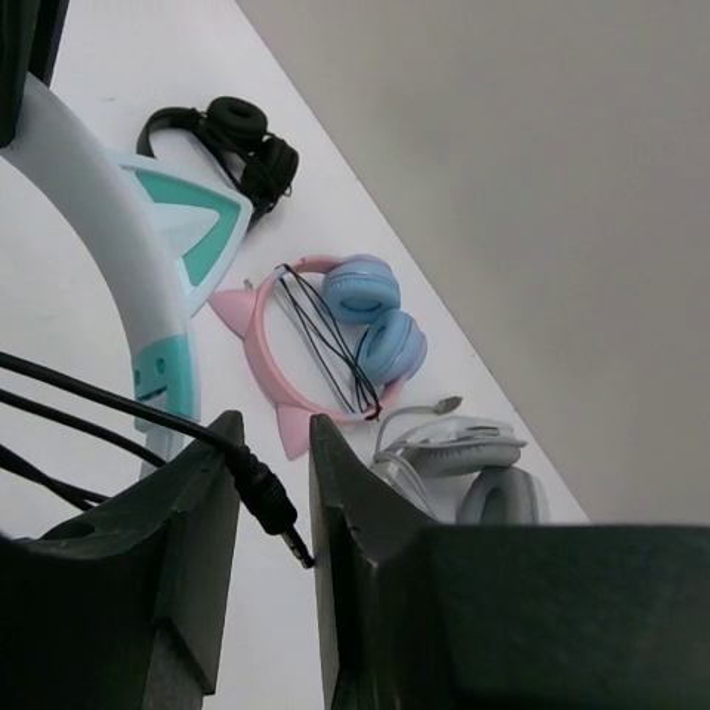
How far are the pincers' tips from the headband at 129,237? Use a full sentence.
The distance separating the headband at 129,237 from the fingertips is 6.2 cm.

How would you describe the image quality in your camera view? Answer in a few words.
Slightly soft and grainy, with dull lighting.

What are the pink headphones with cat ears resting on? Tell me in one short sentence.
They are resting on a white surface.

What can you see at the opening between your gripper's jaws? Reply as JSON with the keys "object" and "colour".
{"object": "cable with an audio plug", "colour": "black"}

